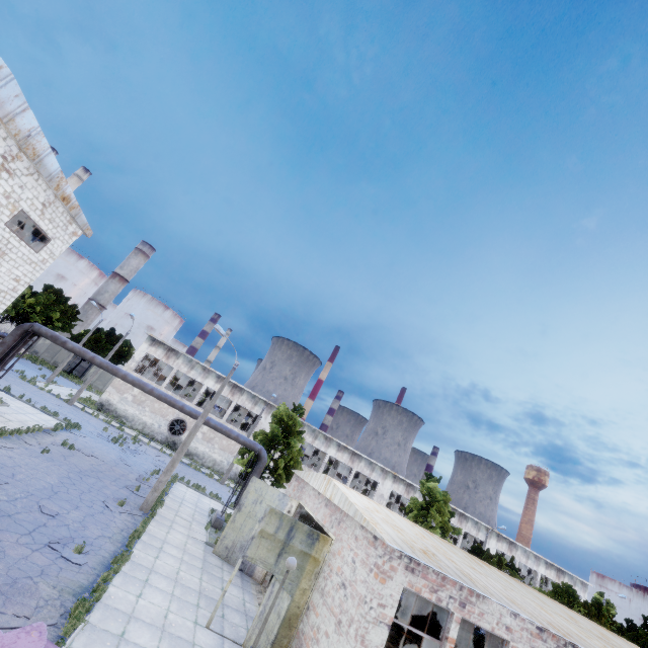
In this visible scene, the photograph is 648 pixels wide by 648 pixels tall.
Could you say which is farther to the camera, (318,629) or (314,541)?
(314,541)

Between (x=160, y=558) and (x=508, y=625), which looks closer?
(x=508, y=625)

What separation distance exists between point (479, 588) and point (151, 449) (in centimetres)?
3184

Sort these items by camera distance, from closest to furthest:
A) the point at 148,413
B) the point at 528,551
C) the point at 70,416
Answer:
the point at 70,416 < the point at 148,413 < the point at 528,551

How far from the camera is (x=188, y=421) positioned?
38406 mm

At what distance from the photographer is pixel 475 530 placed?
1786 inches

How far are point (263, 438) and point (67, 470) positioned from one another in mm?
11557

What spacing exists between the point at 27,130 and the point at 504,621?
2376 cm

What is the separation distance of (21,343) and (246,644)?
811 inches

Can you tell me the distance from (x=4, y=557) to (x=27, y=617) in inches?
93.6

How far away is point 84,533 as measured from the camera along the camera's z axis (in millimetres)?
12023

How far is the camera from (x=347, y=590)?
9500mm

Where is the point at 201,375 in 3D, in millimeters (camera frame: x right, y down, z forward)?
(-15121, 6337, 40156)

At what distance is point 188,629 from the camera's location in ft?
32.8

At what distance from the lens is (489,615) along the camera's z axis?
362 inches

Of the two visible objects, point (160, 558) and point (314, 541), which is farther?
point (160, 558)

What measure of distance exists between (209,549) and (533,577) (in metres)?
74.1

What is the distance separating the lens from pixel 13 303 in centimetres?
3853

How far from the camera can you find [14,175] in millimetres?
13758

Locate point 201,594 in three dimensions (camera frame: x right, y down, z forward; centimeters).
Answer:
(-460, 1021, 1221)

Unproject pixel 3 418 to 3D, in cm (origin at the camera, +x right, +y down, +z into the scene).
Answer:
(-1864, 551, 1884)

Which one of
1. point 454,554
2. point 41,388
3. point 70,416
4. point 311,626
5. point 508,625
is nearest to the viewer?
point 508,625

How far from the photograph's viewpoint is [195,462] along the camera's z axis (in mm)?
37250
